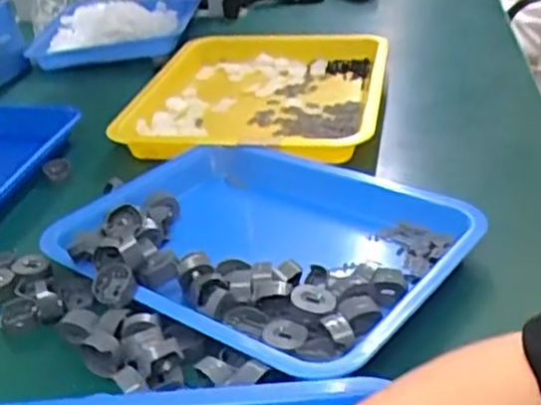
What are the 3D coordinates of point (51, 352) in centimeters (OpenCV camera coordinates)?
(-14.2, 9.8, 46.9)

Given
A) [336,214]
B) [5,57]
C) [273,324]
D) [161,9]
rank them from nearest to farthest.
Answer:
[273,324] < [336,214] < [5,57] < [161,9]

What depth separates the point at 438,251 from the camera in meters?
0.54

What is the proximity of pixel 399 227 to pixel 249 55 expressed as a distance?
0.46 m

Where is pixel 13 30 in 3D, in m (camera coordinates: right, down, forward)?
(-0.357, -0.239, 1.004)

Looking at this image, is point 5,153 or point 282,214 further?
point 5,153

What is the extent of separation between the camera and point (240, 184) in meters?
0.65

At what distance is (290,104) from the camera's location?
0.82 m

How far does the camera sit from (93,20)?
1.14m

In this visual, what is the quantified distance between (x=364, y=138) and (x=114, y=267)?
0.931 ft

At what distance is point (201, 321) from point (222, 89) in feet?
1.59

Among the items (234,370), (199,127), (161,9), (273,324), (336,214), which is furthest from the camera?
(161,9)

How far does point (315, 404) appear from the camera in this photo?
14.90 inches

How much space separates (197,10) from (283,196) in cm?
69.9

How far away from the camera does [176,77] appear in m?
0.88

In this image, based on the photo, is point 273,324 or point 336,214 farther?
point 336,214

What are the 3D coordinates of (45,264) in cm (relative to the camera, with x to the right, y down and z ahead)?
(-17.0, 4.7, 54.7)

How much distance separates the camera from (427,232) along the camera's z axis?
558 mm

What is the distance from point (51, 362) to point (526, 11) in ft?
5.27

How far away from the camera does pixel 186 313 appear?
0.45 m

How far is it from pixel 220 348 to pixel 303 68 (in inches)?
21.72

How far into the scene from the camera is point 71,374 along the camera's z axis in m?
0.44

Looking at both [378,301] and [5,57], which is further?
[5,57]
